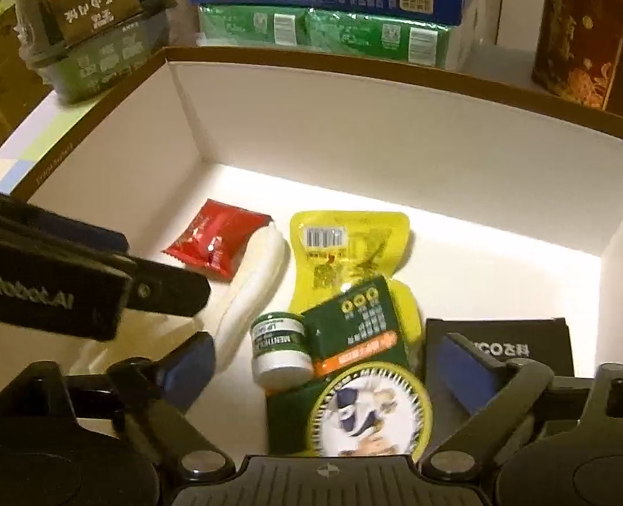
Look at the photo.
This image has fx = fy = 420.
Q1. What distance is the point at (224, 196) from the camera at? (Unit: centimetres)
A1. 33.0

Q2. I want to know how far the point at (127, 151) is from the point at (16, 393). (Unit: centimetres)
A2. 23.2

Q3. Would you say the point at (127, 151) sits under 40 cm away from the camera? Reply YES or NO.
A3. YES

